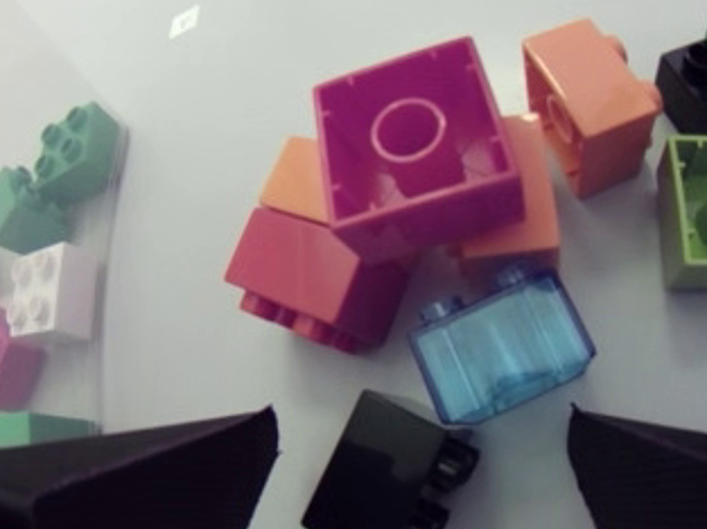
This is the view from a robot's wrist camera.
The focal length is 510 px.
**Not the length, the width: how wide is the translucent blue brick at x=500, y=349? Measure in millimeters. Roughly is fine.**
Somewhere near 21 mm.

**Quick one: depth of the orange brick at x=590, y=100? Measure in millimeters. Roughly is fine.**
Its depth is about 101 mm.

**In three-dimensional space, how far apart are the black duplo brick at x=394, y=478 and the orange brick at x=590, y=100? Measure in millimeters. Roughly is fine.**
Approximately 87 mm.

**Quick one: depth of the black duplo brick at x=394, y=478? Measure in millimeters. Roughly is fine.**
Depth: 91 mm.

